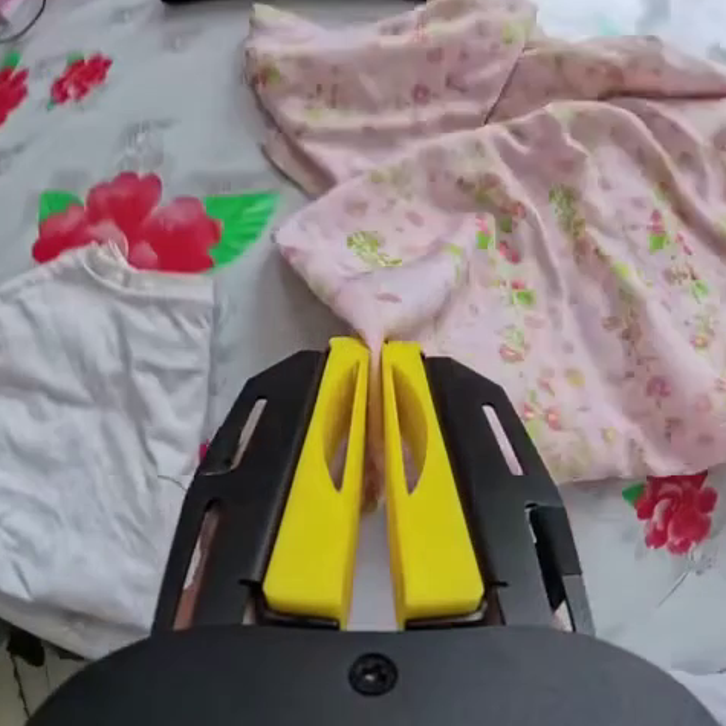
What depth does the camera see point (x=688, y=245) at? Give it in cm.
32.0 centimetres.
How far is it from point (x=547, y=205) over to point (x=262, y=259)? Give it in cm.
24.0 centimetres.
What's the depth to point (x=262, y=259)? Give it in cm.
32.5 centimetres.
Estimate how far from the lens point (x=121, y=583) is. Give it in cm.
25.3 centimetres.
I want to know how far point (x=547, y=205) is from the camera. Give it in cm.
32.5 centimetres.
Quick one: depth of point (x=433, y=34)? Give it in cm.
30.9 centimetres.
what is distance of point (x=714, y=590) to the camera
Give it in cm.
26.0 centimetres.
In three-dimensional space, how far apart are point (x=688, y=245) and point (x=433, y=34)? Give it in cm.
30.4 centimetres.
